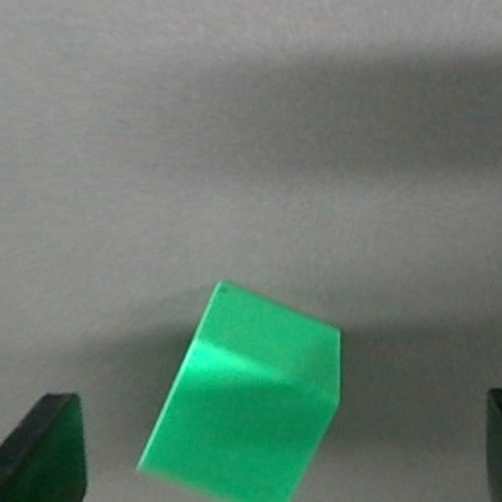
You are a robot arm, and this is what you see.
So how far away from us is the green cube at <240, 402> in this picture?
I'd say 16.7 cm.

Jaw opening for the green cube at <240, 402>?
It measures about 3.5 cm.

